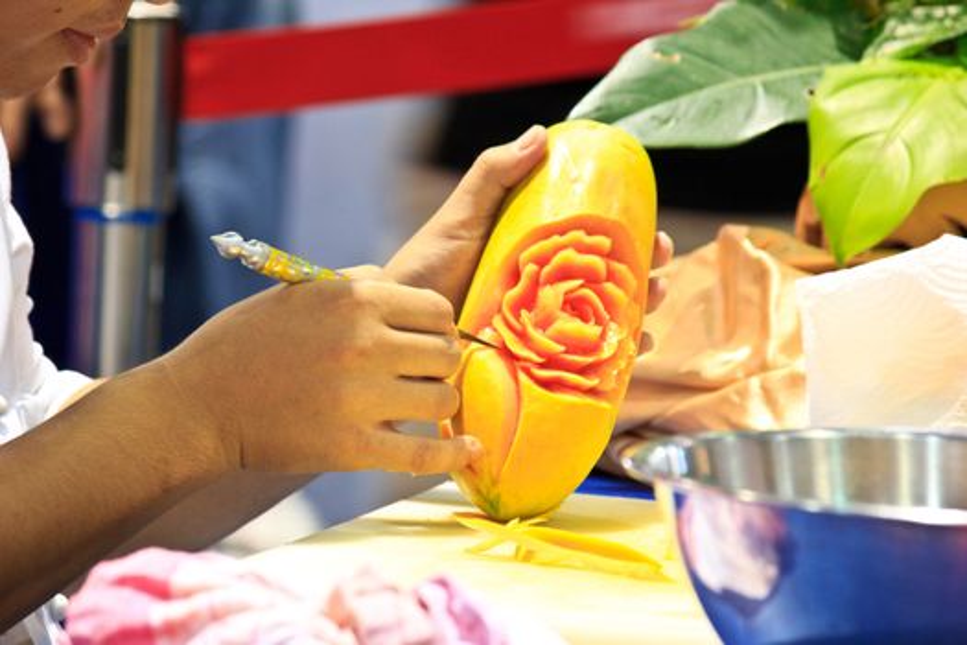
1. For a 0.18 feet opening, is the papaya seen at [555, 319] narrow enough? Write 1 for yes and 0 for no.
0
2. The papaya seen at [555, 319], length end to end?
0.7 feet
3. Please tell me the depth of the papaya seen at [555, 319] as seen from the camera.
4.1 feet
